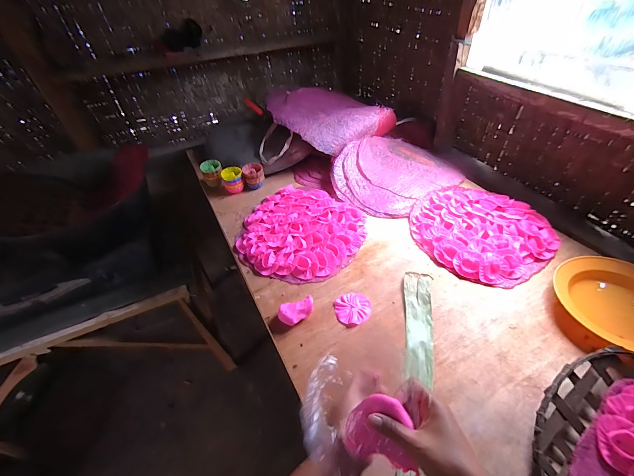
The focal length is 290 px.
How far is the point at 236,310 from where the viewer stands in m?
1.671

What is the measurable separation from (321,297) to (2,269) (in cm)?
103.9

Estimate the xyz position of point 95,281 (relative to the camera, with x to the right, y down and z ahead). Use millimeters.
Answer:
(-751, 147, 989)

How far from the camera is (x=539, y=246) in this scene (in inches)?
27.14

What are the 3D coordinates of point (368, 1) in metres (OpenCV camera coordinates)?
(0.225, -1.025, 1.267)

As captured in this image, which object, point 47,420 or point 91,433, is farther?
point 47,420

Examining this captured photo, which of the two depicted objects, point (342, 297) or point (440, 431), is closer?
point (440, 431)

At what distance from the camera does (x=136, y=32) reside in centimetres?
117.5

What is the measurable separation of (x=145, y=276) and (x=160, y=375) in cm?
77.7

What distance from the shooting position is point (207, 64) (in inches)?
50.15

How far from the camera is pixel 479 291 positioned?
0.637 meters

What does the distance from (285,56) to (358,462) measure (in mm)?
1571

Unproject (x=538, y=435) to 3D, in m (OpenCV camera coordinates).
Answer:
(0.323, 0.287, 0.425)

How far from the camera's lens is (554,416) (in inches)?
17.20

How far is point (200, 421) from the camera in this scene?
1.307 meters

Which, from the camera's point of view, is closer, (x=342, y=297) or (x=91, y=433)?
(x=342, y=297)

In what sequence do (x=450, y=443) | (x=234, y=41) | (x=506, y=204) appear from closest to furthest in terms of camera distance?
(x=450, y=443) → (x=506, y=204) → (x=234, y=41)

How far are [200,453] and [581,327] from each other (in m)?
1.401

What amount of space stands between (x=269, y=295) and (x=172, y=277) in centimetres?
63.1

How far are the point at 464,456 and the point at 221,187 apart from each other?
87.6 cm

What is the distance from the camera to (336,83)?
1.550m

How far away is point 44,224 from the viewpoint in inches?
34.89

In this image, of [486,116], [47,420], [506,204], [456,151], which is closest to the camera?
[506,204]
